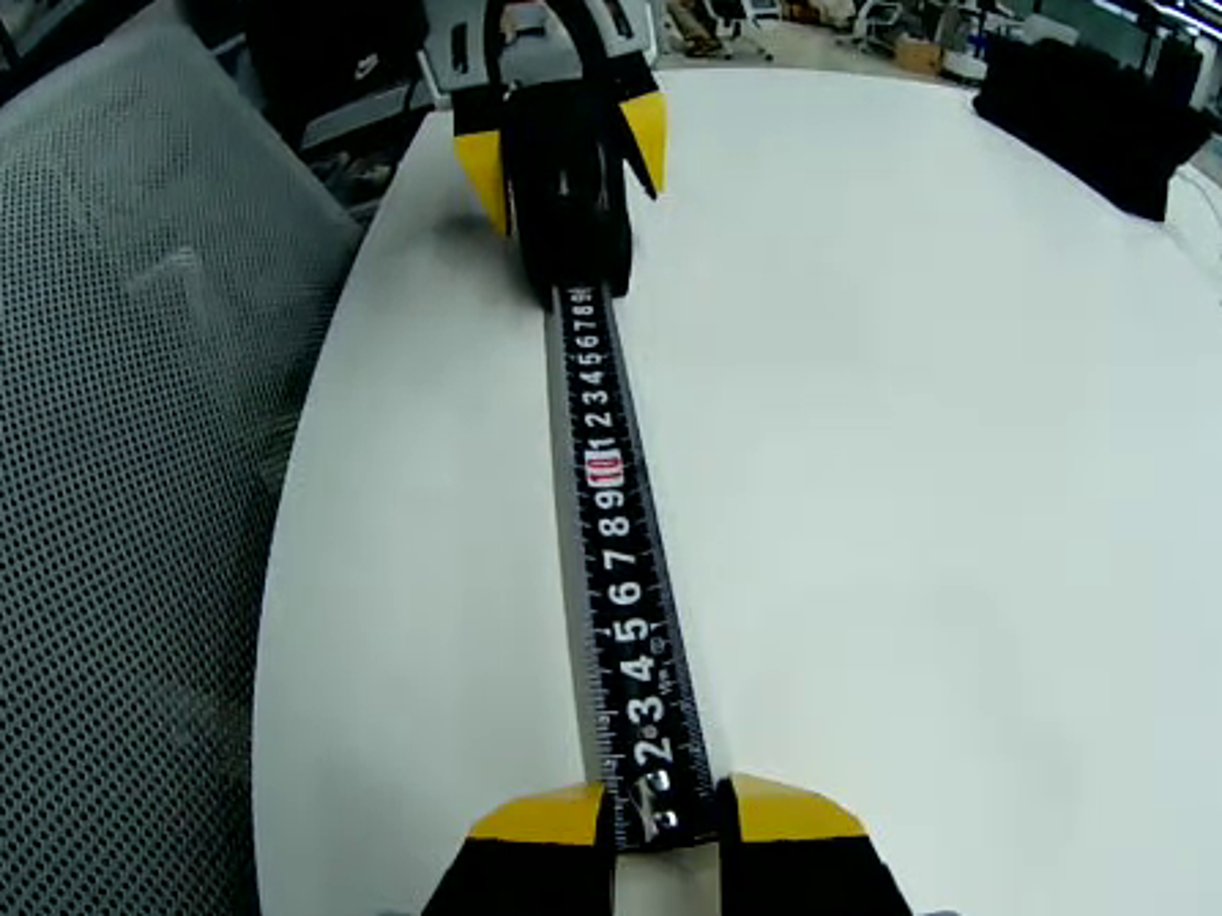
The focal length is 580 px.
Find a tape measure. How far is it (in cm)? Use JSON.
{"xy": [632, 668], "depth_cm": 13.4}
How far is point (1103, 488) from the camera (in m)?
0.167
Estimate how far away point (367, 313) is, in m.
0.238
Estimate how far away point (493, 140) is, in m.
0.198
